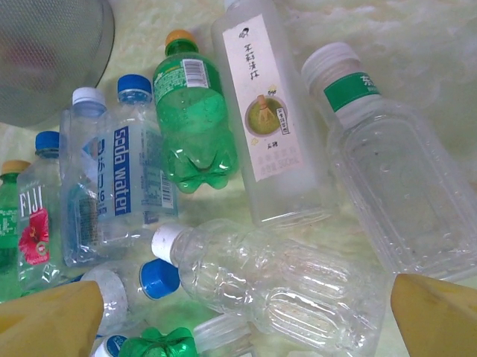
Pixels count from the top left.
Should the gripper head right in the camera's view if it wants to get sideways closer to the pale square bottle located at x=414, y=201?
yes

Would a robot that believes the pale square bottle located at x=414, y=201 is further left than the blue-capped bottle located at x=136, y=195 in this view be mistaken?
yes

If this photo were rotated 360 degrees, which side would the blue-capped bottle located at x=136, y=195 be on, right or left?
left

